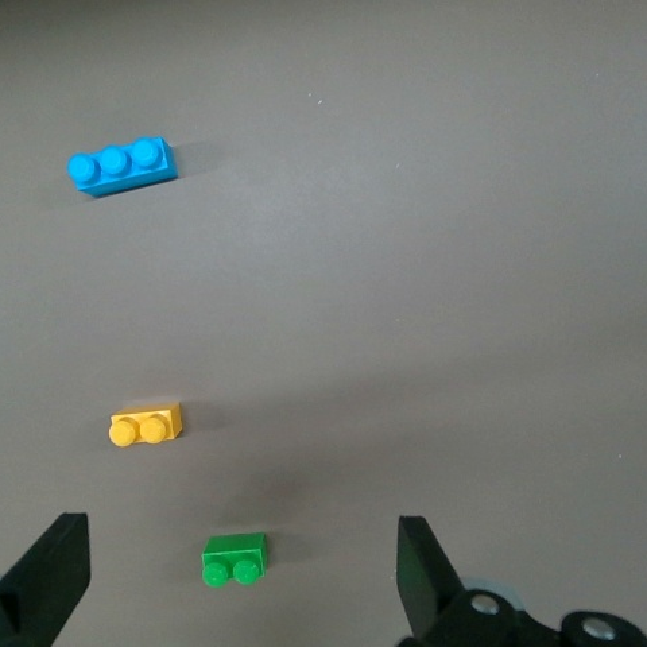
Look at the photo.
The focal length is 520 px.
**Question:** After rotating the image 180 degrees, would the block located at (231, 556) be shown higher than the longer blue plastic three-stud brick located at (142, 162)?
**Answer:** Yes

**Question:** To push the longer blue plastic three-stud brick located at (142, 162) off the farther of the photo's left and right edges, which side of it do I poke, right or left?
**Answer:** Left

